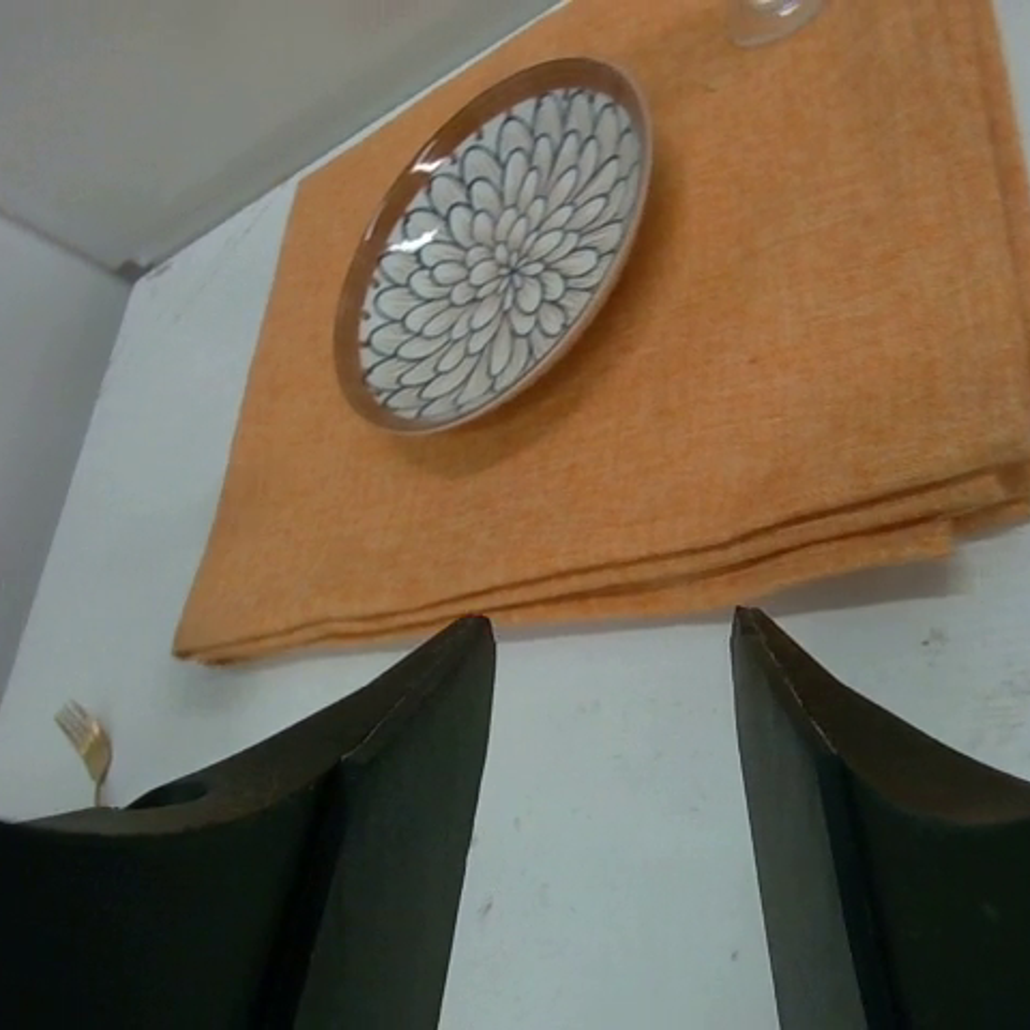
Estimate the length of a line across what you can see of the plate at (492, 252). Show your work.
Actual size ≈ 19.9 cm
Opposite edges: (368, 416), (625, 75)
Apparent size = √((625 - 368)² + (416 - 75)²) = 427 px
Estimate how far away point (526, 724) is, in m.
0.344
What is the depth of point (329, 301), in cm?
53.3
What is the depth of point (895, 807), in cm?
6.3
